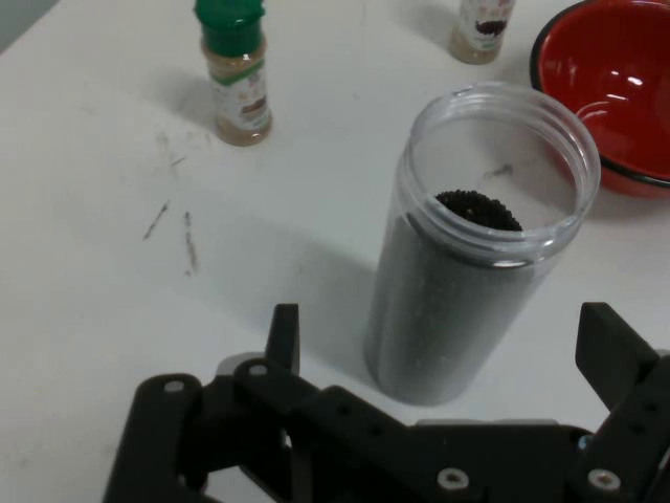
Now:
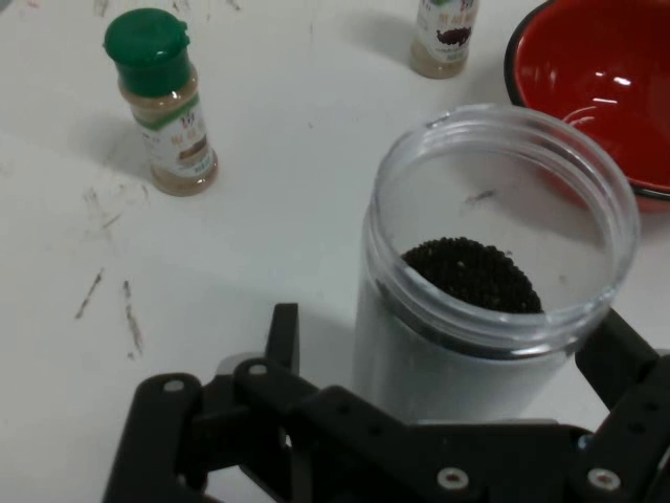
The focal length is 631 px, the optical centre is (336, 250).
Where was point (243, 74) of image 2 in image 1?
[299, 45]
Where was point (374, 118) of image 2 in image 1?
[411, 95]
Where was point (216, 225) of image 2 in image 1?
[266, 174]
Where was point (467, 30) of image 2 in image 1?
[503, 23]
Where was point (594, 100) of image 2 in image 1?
[607, 95]
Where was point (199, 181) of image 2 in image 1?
[254, 135]
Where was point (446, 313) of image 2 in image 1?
[452, 228]
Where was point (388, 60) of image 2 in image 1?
[429, 44]
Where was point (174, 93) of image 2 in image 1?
[245, 56]
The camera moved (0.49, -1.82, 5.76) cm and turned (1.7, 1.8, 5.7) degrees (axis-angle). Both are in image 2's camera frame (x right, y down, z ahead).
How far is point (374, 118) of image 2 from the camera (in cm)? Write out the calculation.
In image 1: (411, 95)
Lens distortion: small
With the camera's turn undone = (411, 95) rotated by (-1.7, -1.8, -5.7) degrees = (376, 109)
Disparity in y = 109 - 118 = -9 px, too small to triangulate
Depth ≈ 39.8 cm
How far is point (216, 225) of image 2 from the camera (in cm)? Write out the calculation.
In image 1: (266, 174)
Lens distortion: small
With the camera's turn undone = (266, 174) rotated by (-1.7, -1.8, -5.7) degrees = (240, 201)
Disparity in x = 240 - 216 = 24 px
Pixels from centre = 240 - 336 = -96 px
Depth = (focal length * move right - pixels from centre * move ahead) / disparity = (631 * 0.49 - (-96) * 5.76) / 24 = (309.19 - (-552.96)) / 24 = 862.15 / 24 = 35.9 cm
